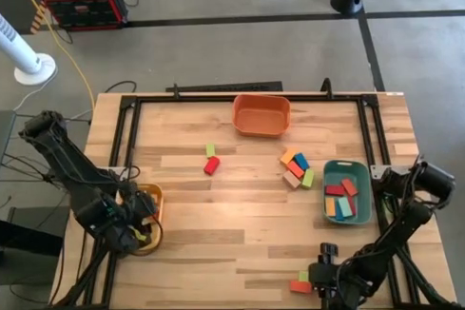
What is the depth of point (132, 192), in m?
0.825
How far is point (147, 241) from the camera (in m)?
0.790
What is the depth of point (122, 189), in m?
0.839
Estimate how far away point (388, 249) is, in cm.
67.9
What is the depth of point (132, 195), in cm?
84.7
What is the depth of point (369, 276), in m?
0.706
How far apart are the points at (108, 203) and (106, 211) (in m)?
0.018
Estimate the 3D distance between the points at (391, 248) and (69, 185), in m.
0.723
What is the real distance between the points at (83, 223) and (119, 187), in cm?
19.2
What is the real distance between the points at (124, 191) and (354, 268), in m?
0.626
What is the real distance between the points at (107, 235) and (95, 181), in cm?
24.7
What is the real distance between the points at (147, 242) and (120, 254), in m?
0.103
